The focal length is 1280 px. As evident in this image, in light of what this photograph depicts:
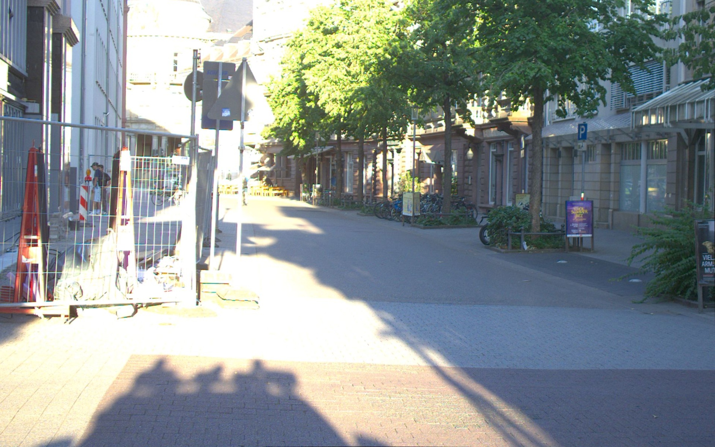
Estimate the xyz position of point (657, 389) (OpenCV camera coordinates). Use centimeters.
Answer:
(243, 136, 1027)

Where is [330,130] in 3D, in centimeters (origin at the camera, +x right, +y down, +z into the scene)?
(-150, -531, 7728)

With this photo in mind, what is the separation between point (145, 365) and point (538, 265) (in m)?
17.9

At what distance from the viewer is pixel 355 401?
9.16 meters

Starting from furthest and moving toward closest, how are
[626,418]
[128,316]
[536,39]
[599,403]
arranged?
[536,39] > [128,316] > [599,403] > [626,418]

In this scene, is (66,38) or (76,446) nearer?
(76,446)

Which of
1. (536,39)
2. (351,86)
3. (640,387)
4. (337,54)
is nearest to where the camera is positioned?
(640,387)

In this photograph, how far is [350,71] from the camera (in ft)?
196

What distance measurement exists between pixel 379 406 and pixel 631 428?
1740 millimetres

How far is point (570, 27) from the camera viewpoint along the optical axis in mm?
30119

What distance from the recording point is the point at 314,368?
10710mm

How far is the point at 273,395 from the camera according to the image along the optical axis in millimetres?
9212

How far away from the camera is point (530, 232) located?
32175 mm

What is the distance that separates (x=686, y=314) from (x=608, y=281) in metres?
5.50

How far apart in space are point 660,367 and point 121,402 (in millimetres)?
5264

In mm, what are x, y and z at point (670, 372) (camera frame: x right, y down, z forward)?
(2789, 1348, 11281)

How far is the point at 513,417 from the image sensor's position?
8.77 m

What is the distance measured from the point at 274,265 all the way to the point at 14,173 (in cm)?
527

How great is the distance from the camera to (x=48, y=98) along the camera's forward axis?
27584 mm

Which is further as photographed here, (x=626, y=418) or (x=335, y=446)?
(x=626, y=418)

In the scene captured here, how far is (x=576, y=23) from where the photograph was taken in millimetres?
33744

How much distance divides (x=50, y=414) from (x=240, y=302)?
6864mm

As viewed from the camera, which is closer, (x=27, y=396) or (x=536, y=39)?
(x=27, y=396)
